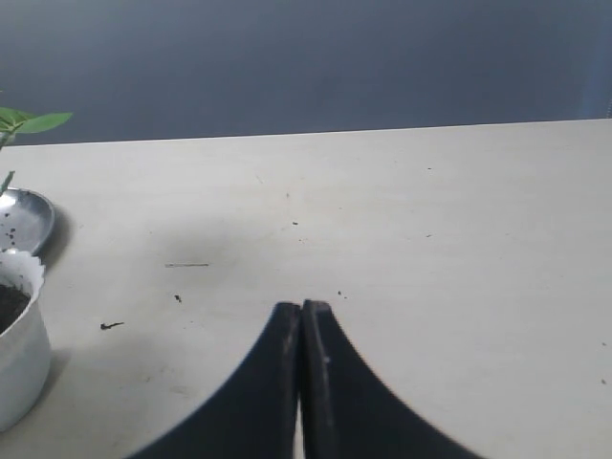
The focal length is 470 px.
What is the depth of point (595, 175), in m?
0.510
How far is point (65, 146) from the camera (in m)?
0.690
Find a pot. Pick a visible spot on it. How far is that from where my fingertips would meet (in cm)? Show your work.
Where the fingertips would meet: at (302, 335), depth ~ 12.0 cm
Pot: at (24, 341), depth ~ 29.3 cm
Ahead = object depth - fingertip depth = 29.3 - 12.0 = 17.3 cm
Right of the fingertips ~ -17.2 cm
Down from the fingertips ~ 4.9 cm
Straight-line distance = sqrt(ahead**2 + right**2 + down**2) = sqrt(17.3**2 + (-17.2)**2 + 4.9**2) = 24.9 cm
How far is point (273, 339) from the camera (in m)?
0.094
